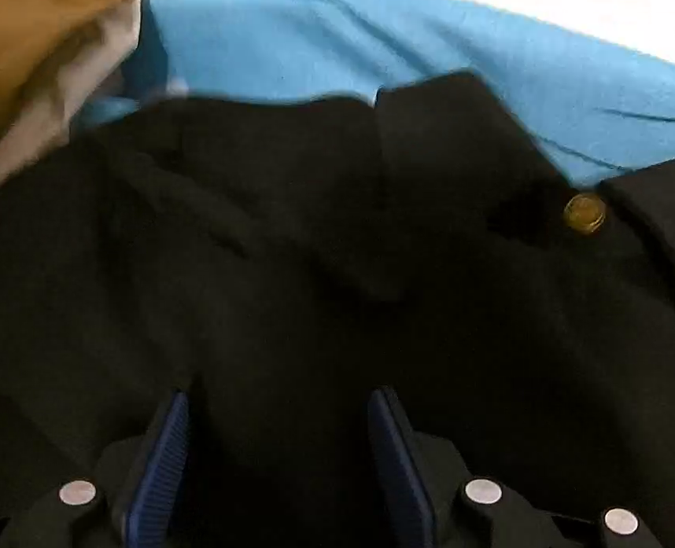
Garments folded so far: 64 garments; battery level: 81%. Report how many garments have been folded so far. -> So far, 64 garments have been folded.
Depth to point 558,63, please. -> I'd say 0.194 metres.
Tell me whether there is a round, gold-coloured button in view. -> Yes, there is.
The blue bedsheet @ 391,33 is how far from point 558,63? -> Approximately 0.082 metres.
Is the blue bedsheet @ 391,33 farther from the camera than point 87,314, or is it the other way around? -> My answer is the blue bedsheet @ 391,33.
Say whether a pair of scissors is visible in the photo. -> No, none is visible.
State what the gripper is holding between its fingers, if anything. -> Nothing; its fingers are open.
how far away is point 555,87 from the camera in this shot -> It's about 0.199 metres away.
